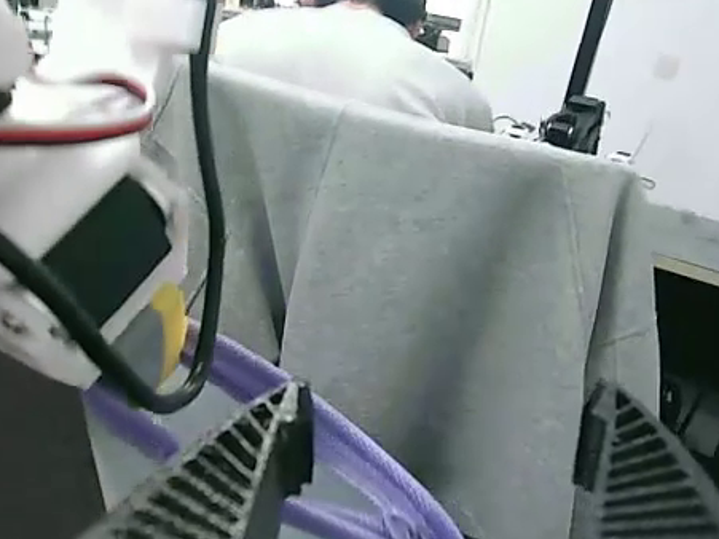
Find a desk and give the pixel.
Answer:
[710,246]

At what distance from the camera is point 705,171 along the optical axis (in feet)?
5.74

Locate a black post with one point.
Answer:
(590, 45)

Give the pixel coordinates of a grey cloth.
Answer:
(415, 286)

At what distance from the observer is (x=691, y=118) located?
1.76 meters

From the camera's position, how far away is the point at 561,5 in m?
1.91

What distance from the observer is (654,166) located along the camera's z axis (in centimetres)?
182.1

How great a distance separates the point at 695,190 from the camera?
5.801ft

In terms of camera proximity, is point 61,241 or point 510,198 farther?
point 510,198

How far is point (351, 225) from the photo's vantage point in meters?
0.63

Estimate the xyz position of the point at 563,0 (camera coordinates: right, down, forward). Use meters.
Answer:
(0.541, -0.712, 1.902)

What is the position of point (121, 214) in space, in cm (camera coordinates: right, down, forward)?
(-5.6, -1.3, 17.3)

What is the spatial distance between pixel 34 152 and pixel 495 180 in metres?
0.47

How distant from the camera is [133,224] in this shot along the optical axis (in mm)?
176

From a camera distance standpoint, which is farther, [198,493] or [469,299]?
[469,299]

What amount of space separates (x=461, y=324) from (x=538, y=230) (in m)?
0.11

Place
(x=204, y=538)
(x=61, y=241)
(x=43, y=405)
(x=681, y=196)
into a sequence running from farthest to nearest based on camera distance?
(x=681, y=196)
(x=43, y=405)
(x=61, y=241)
(x=204, y=538)

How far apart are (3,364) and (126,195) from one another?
0.39m

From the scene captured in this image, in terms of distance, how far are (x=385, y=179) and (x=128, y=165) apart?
0.46 meters

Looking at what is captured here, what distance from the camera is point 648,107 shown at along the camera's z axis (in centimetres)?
181.2
